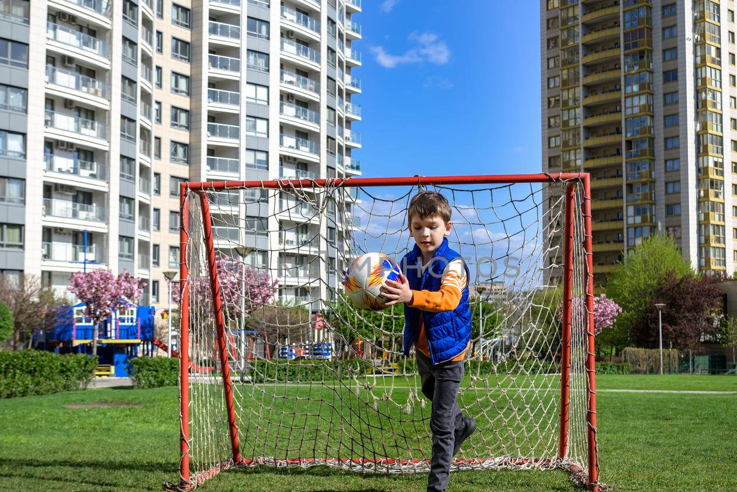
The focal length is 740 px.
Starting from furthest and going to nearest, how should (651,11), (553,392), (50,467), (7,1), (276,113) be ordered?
(651,11) > (276,113) > (7,1) > (553,392) > (50,467)

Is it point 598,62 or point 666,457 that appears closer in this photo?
point 666,457

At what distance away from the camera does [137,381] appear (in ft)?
70.0

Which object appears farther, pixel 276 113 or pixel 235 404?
pixel 276 113

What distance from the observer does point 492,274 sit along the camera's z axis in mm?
7767

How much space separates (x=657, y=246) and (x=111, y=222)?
38.8 metres

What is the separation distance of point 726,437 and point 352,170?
194 feet

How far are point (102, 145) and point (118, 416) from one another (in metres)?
34.2

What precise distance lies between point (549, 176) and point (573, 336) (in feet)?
5.18

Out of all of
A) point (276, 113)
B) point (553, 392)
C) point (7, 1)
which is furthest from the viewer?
point (276, 113)

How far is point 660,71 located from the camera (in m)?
70.9

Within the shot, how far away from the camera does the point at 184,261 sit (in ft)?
21.5

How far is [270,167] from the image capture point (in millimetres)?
56385

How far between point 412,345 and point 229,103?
52.6 m

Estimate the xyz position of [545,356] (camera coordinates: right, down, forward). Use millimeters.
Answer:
(1953, 1226, 8145)

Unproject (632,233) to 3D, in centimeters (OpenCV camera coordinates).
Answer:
(2548, -121, 7130)

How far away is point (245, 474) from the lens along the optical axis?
6.61m

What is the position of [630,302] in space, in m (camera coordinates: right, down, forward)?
(19.08, 4.15, 53.51)

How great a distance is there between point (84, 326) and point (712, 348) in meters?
41.4

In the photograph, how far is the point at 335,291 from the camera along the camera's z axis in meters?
7.60

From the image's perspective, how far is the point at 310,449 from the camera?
818 cm

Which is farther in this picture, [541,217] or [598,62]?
[598,62]

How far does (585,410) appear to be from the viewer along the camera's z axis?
6.28m
